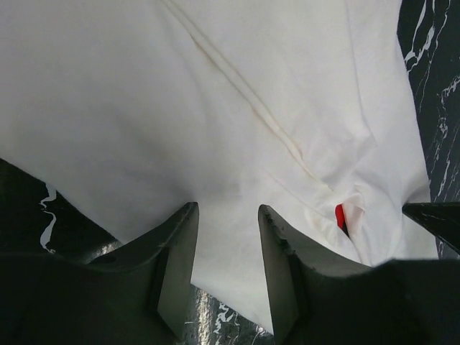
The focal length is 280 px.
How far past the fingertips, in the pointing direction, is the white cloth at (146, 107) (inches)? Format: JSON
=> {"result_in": 0.8}
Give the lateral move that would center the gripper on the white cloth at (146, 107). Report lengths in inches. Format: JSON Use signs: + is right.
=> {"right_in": -1.4}
